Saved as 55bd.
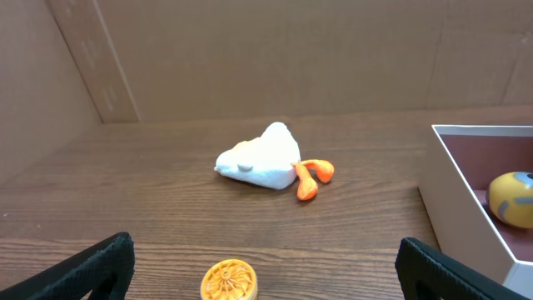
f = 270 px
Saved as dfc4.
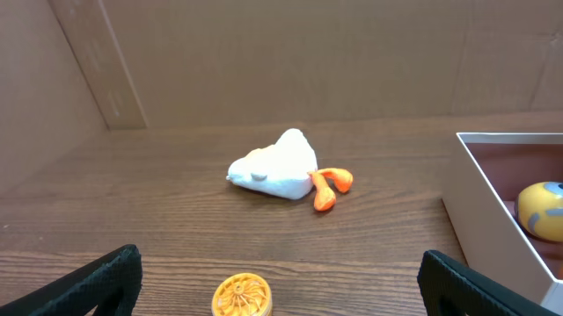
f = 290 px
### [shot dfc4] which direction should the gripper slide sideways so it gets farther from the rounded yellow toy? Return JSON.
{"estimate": "left"}

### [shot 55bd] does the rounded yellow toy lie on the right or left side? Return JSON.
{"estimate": "right"}

